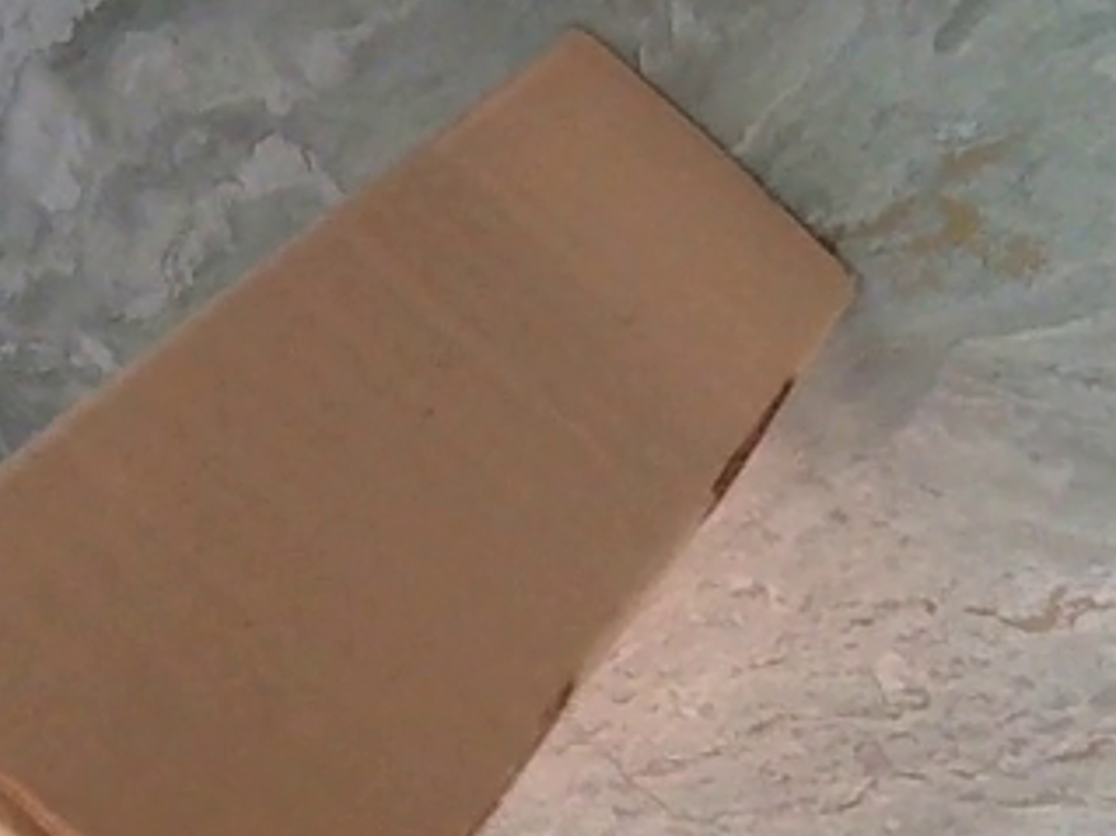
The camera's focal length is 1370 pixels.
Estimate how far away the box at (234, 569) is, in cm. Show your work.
Physical size ≈ 4.1 cm
Opposite edges: (42, 437), (520, 767)
Size in pixels = √((520 − 42)² + (767 − 437)²) = 581 px
Distance from the camera = focal length × physical size ÷ size in pixels = 1370 × 4.1 ÷ 581 = 9.7 cm
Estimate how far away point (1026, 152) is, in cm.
12.6
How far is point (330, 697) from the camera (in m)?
0.09
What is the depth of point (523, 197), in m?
0.12
